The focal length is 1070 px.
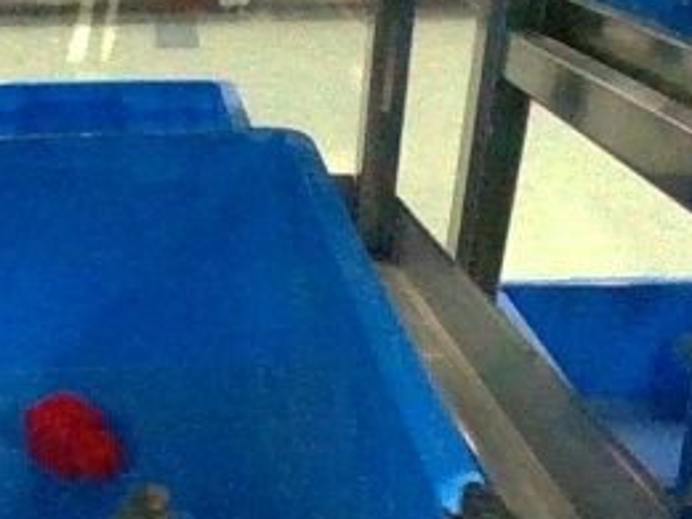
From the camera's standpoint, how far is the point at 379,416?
40.5 cm

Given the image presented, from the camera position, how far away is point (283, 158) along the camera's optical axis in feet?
2.17

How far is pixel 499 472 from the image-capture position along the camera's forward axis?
2.326ft

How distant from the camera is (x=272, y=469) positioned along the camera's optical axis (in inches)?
23.78

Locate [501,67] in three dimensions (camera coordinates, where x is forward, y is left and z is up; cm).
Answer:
(104.4, -14.1, 17.8)

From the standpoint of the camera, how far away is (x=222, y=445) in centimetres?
62.5

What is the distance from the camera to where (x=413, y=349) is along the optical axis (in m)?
0.41

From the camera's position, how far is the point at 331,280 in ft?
1.66

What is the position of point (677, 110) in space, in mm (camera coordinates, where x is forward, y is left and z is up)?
(744, -214, 97)

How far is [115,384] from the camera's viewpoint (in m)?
0.68

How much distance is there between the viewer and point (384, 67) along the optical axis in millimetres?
1061

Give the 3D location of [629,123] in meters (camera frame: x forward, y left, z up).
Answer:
(0.803, -0.198, 0.095)
